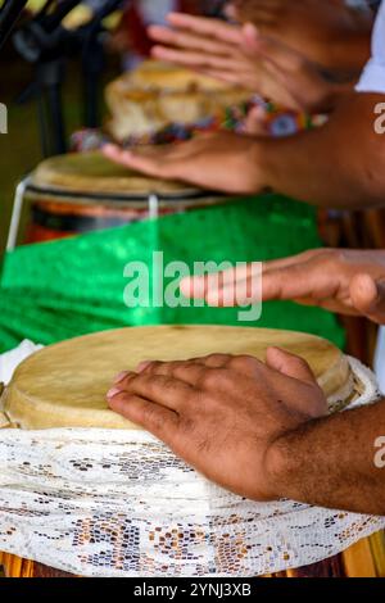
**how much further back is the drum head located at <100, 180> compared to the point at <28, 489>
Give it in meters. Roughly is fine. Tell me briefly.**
Something like 0.6 metres.

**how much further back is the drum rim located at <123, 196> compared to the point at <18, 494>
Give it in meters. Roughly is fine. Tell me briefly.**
Something like 0.6 metres.

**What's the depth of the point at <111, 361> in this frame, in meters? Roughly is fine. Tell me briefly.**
Estimated at 1.6 metres.

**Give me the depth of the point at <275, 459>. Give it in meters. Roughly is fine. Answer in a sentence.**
I'd estimate 1.5 metres.

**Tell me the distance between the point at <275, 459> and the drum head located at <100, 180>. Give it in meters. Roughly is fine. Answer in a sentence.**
They're about 0.8 metres apart.

